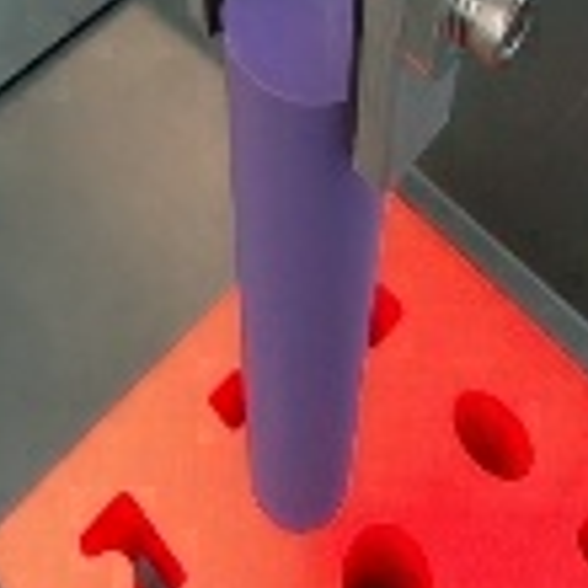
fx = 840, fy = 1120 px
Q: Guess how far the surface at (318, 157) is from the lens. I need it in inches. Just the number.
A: 5.6
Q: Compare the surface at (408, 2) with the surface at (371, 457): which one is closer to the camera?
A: surface at (408, 2)
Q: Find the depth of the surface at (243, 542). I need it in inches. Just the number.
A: 13.4
